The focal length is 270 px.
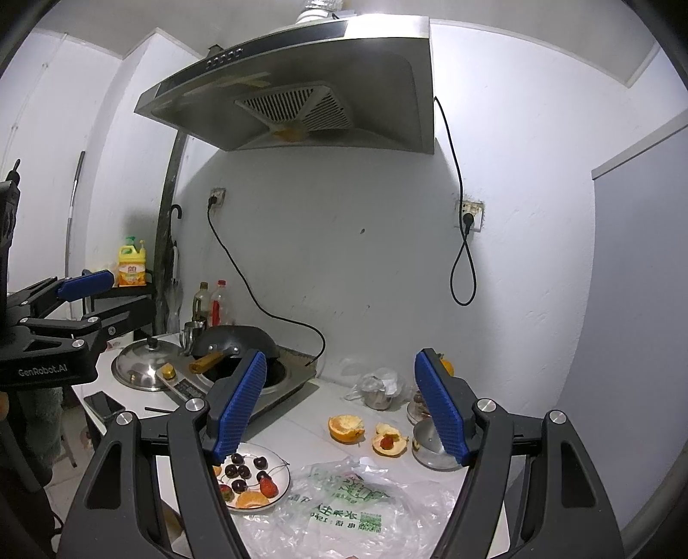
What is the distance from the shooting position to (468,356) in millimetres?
755

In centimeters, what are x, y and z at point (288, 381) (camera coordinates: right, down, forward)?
(-14.6, 28.3, 70.3)

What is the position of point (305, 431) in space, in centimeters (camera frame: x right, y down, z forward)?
(-9.1, 38.7, 59.9)

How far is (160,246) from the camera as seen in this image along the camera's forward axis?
1065mm

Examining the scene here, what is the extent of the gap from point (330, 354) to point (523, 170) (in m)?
0.92

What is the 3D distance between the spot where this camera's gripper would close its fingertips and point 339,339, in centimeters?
77.9

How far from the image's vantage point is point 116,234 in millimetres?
923

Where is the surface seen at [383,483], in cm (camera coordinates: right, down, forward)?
(7.9, 37.1, 37.7)

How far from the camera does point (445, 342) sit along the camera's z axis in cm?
77.9

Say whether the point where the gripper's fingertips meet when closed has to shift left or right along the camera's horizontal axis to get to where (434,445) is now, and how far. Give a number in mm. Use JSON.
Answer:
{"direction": "right", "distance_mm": 214}

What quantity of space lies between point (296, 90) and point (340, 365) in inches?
34.87

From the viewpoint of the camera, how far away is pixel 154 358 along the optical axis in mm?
662

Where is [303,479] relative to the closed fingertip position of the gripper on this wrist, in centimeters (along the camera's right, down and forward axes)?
(-7.4, 35.6, 28.3)

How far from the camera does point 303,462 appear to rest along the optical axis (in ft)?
1.58

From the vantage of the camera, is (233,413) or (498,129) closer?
(233,413)

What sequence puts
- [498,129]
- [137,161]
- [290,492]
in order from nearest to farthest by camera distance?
[290,492] → [498,129] → [137,161]

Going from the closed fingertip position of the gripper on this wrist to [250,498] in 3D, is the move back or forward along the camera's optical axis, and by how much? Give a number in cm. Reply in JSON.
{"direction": "forward", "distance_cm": 19.3}

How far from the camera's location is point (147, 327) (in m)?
1.08

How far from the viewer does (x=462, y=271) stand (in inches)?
29.73

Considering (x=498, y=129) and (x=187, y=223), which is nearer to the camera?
(x=498, y=129)

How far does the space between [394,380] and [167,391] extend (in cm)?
67.7

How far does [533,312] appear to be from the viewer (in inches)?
26.74

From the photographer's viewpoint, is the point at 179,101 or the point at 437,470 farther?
the point at 179,101

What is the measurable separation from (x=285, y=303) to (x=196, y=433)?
2.949ft

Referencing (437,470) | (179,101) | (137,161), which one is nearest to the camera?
(437,470)

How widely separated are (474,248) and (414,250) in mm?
192

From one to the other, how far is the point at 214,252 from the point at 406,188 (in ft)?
2.69
